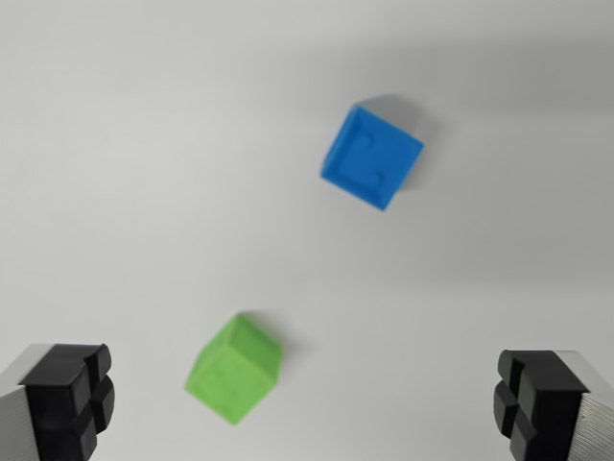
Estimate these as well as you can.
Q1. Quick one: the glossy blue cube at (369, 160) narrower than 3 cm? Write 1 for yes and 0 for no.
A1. 0

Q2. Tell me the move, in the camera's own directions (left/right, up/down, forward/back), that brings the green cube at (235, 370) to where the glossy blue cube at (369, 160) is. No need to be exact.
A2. 10 cm to the right / 16 cm up / 4 cm back

